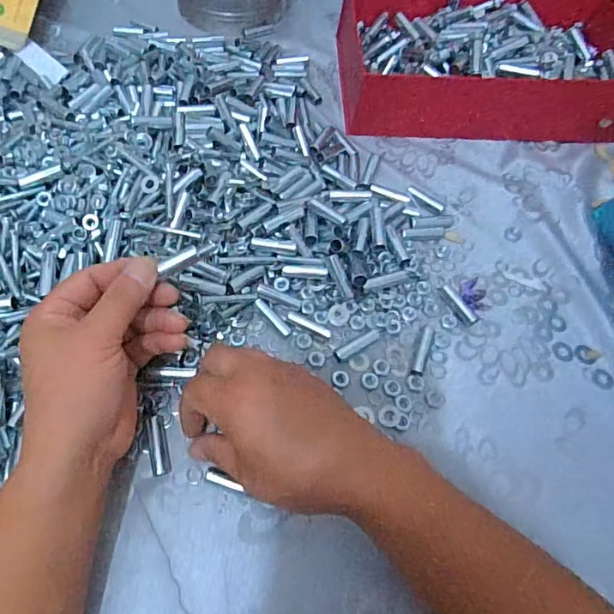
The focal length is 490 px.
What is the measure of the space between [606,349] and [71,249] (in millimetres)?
442

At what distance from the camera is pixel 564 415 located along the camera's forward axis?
417 mm

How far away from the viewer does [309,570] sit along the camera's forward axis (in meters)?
0.34

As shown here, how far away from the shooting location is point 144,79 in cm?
48.5

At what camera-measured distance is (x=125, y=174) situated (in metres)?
0.40

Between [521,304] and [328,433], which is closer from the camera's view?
[328,433]

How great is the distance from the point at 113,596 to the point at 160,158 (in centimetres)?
33.9

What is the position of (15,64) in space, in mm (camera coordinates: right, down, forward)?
(-335, -278, 500)

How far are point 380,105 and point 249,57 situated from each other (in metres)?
0.17

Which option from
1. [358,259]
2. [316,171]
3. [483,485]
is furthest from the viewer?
[316,171]

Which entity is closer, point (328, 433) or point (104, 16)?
point (328, 433)

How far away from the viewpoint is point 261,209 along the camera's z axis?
1.400 feet

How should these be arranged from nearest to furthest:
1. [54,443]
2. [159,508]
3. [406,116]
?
[54,443] < [159,508] < [406,116]

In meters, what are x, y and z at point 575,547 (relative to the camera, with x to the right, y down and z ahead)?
(0.175, 0.157, 0.377)

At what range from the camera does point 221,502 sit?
34.9 centimetres

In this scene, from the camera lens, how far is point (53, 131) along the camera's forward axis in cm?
41.9

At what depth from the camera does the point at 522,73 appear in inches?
20.16

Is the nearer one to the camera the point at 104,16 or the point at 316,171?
the point at 316,171

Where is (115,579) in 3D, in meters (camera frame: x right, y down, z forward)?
(-0.123, 0.170, 0.317)

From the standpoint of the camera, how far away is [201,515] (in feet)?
1.12

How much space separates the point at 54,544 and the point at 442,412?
276 mm

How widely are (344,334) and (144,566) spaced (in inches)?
8.54

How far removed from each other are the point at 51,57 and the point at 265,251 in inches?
14.11
